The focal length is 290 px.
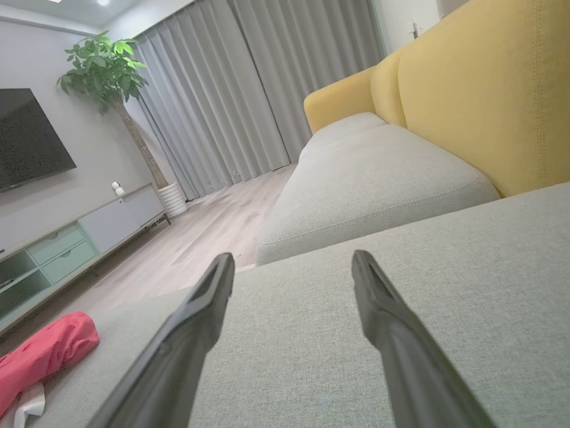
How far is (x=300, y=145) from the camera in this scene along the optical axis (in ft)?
12.741

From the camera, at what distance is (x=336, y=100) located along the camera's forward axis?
109.49 inches

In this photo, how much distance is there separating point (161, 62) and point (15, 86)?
1.699 m

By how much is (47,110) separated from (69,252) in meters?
1.467

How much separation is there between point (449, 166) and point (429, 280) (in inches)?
19.02

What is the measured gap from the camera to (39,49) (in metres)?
2.784

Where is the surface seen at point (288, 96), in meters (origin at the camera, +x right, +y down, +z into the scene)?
(0.041, -1.442, 3.707)

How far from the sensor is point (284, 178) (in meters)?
3.211

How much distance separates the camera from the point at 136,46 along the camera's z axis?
3.722m

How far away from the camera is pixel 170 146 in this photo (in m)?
4.133

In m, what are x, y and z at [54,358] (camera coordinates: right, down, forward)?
(-0.327, 0.203, 0.393)

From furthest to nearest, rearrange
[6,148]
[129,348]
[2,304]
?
1. [6,148]
2. [2,304]
3. [129,348]

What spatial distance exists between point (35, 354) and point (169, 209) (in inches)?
128.79

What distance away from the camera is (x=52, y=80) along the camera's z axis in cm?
281.5

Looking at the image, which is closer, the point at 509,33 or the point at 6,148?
the point at 509,33

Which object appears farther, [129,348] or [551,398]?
[129,348]

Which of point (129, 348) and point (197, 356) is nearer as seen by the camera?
point (197, 356)

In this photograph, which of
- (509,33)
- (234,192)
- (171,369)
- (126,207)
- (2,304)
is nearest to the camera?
(171,369)

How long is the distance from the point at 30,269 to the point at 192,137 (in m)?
2.621

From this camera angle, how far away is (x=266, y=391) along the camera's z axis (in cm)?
24.1

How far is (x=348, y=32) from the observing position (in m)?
3.396

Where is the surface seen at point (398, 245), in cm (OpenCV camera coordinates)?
(15.2, 4.3, 38.5)

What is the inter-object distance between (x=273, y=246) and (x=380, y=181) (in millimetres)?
305
